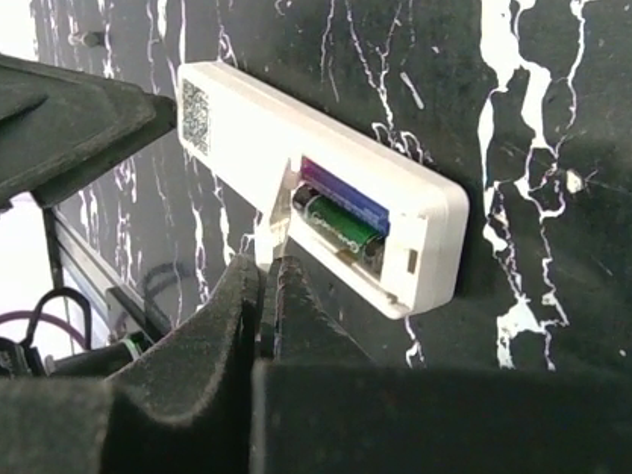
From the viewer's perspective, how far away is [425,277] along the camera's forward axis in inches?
6.56

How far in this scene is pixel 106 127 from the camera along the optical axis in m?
0.217

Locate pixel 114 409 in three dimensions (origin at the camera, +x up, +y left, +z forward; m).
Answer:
(-0.010, 0.012, 0.038)

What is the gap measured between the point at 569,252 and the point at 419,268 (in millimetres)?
35

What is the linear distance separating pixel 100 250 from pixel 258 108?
0.359 m

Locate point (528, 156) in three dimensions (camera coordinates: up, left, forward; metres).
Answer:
(0.019, -0.049, 0.151)

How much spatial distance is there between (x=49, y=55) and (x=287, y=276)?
517 mm

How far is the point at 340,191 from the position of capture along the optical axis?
18.6 cm

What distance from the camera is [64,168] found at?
214mm

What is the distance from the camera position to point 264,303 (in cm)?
11.6

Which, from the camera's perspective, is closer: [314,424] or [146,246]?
[314,424]

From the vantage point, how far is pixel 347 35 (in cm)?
19.8

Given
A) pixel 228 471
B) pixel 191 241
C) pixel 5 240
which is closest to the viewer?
pixel 228 471

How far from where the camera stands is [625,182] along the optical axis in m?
0.132

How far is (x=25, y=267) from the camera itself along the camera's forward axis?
2.286 feet

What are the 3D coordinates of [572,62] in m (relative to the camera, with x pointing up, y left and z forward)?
(0.036, -0.053, 0.136)

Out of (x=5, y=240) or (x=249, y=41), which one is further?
(x=5, y=240)

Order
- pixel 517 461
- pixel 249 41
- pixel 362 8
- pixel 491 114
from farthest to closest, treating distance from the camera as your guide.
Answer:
pixel 249 41
pixel 362 8
pixel 491 114
pixel 517 461

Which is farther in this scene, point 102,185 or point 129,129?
point 102,185

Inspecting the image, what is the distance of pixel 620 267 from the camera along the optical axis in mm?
137

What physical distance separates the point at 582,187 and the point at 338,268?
72 mm

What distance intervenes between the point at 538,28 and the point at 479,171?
0.038 meters

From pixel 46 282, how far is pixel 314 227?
598 millimetres
